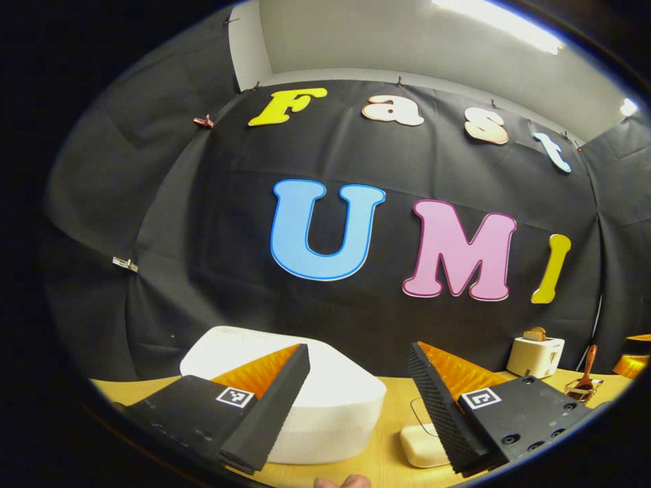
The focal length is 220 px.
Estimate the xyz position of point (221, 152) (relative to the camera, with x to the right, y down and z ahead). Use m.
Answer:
(-0.430, -0.407, 0.723)

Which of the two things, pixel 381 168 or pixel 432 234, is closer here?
pixel 432 234

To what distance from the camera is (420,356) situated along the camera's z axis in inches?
4.39

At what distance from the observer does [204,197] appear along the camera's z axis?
2.248 ft

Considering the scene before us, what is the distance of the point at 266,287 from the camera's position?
61.1cm

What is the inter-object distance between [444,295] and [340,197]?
427 mm

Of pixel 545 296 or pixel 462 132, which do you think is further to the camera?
pixel 462 132

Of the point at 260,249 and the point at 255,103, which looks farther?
the point at 255,103

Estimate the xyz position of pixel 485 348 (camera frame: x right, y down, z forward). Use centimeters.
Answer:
(50.3, 39.4, 48.1)

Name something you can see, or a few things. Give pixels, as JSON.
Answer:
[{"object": "closed rice cooker", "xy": [327, 407]}]

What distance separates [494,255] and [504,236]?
0.080 metres

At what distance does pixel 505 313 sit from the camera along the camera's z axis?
0.472 meters

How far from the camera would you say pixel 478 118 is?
56.1cm

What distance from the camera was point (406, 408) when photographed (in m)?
0.350

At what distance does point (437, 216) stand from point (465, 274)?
7.95 inches

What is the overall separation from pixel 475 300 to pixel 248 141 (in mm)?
991

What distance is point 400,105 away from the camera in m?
0.662

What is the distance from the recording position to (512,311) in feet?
1.529
